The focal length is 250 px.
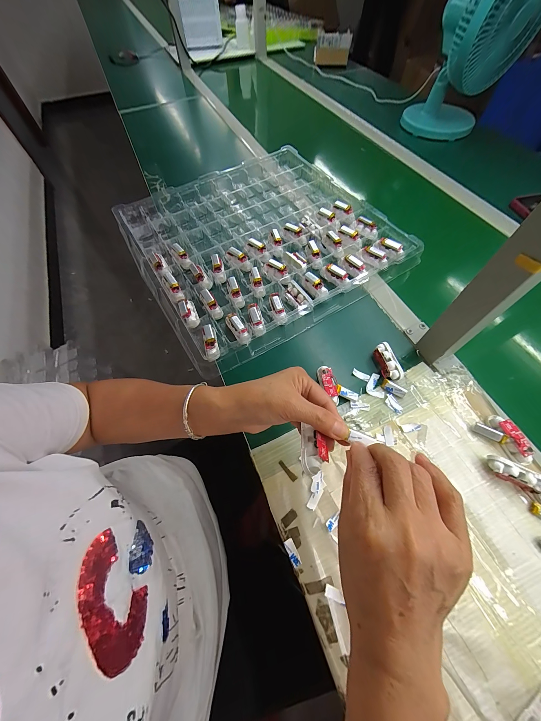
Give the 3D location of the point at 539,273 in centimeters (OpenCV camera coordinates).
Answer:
(25.1, -8.1, 23.5)

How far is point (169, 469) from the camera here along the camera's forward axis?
1.367 feet

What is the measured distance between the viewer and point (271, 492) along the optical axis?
1.024 feet

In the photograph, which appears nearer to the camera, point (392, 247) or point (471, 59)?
point (392, 247)

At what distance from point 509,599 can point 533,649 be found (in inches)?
1.43

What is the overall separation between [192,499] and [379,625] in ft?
0.962

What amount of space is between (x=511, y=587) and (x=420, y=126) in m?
1.074

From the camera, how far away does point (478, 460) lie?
320 millimetres

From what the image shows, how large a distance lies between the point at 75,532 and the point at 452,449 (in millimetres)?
416

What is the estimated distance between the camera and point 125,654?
192 mm

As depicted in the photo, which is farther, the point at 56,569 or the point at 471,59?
the point at 471,59

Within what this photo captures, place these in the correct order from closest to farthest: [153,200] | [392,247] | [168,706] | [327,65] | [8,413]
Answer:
[8,413] → [168,706] → [392,247] → [153,200] → [327,65]

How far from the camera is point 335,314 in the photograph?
44.0cm

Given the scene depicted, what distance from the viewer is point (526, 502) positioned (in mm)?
299

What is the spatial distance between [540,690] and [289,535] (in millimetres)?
251

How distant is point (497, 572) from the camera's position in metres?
0.268

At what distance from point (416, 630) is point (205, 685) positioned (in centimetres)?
30.8

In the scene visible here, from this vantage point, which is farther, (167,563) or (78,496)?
(167,563)

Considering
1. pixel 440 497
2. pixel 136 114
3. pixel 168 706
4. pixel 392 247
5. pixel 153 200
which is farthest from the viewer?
pixel 136 114

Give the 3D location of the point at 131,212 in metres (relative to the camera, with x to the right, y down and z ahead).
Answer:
(-0.307, -0.326, 0.554)

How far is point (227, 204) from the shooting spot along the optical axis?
0.573 meters

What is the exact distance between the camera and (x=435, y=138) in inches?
29.04

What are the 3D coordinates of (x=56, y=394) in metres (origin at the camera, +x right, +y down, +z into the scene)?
(-0.226, 0.036, 0.266)
